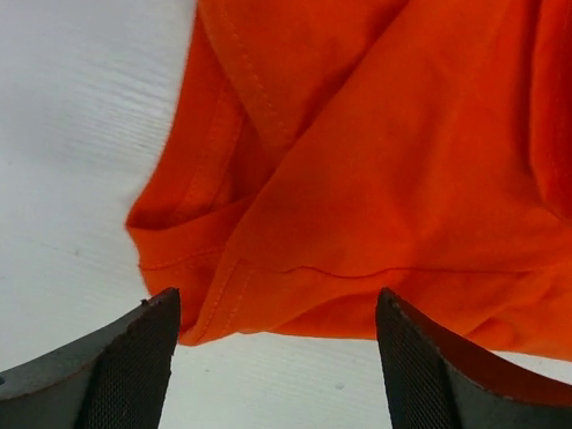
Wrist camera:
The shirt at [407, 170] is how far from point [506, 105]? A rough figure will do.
approx. 4 cm
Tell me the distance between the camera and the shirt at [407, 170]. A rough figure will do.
approx. 18 cm
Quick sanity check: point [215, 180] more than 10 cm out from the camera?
yes
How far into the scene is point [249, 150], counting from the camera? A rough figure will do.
approx. 18 cm
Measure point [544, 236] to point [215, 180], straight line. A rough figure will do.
approx. 14 cm
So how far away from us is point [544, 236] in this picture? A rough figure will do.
approx. 19 cm
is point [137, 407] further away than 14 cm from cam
no
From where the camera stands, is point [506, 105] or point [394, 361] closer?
point [394, 361]
